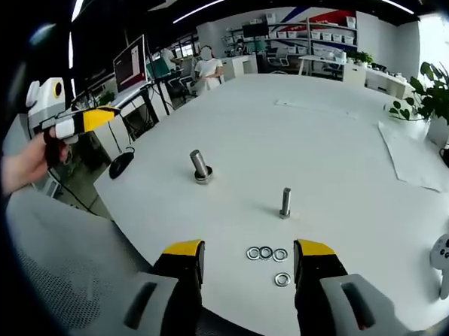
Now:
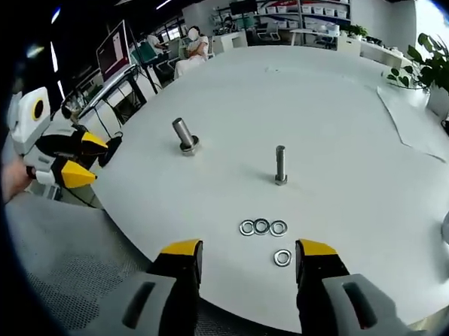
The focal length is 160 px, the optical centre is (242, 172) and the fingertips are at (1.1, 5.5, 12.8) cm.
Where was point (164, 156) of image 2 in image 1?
[178, 181]
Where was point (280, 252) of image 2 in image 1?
[280, 274]
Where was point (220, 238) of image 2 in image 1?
[228, 260]
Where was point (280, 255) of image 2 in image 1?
[280, 277]
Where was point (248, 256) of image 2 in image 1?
[252, 277]
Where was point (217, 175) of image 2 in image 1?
[228, 205]
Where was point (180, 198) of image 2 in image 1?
[193, 222]
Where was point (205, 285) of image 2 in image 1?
[207, 294]
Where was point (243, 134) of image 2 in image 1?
[253, 168]
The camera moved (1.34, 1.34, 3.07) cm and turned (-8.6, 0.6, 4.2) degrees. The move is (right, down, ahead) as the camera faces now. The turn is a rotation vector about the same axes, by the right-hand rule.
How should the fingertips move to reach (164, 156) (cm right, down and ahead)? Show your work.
Same point in image 1: (178, 181)
Lens distortion: too large to triangulate
Depth ≈ 28.3 cm
Right of the camera ≈ -15.3 cm
Down from the camera ≈ -3.0 cm
Offset = (right, down, depth) − fingertips = (-15.3, -3.0, 28.3) − (1.1, 5.5, 12.8) = (-16.4, -8.5, 15.5) cm
Is that point where the fingertips would close? no
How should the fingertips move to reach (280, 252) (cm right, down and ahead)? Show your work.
Same point in image 1: (280, 274)
Lens distortion: too large to triangulate
Depth ≈ 15.2 cm
Right of the camera ≈ 4.0 cm
Down from the camera ≈ 8.6 cm
Offset = (right, down, depth) − fingertips = (4.0, 8.6, 15.2) − (1.1, 5.5, 12.8) = (2.9, 3.1, 2.4) cm
Is that point where the fingertips would close? no
